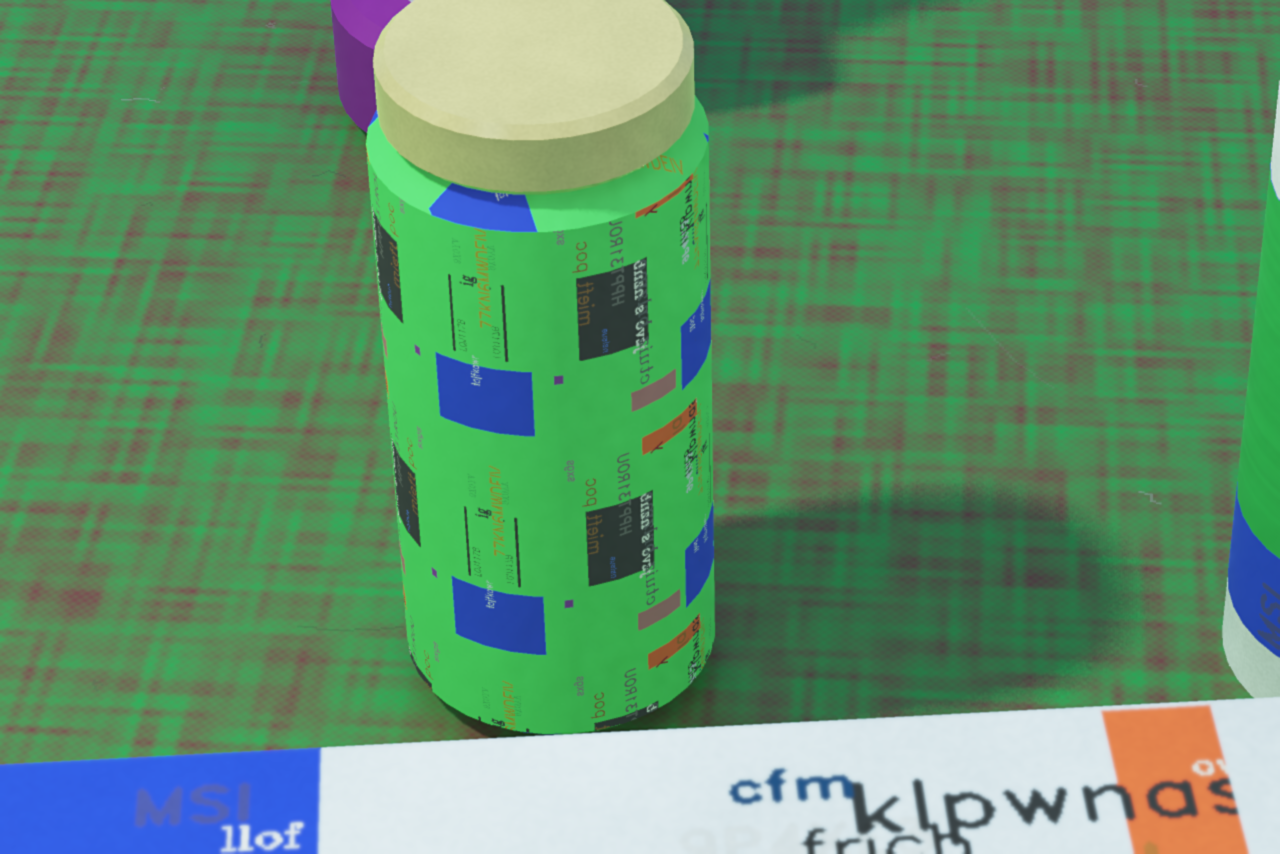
If I drew a straight line from the jar at (547, 353) to the spot at pixel (495, 475), how long would it be?

3.2 cm

How far is the jar at (547, 353) from me, looking through this camera?

65.3 cm

The spot at pixel (415, 846) is how far from the camera?

30.2 cm

Measure the straight-line distance from the spot at pixel (830, 767) to the spot at pixel (415, 846).

3.7 cm

what is distance of the spot at pixel (594, 210) to the camera

63.8 cm

Is it more than 30 cm from the camera to the spot at pixel (495, 475)?

yep

camera to the spot at pixel (830, 767) distance pls

30.9 cm

how far the spot at pixel (1269, 242) from the spot at pixel (715, 103)

25.8 cm

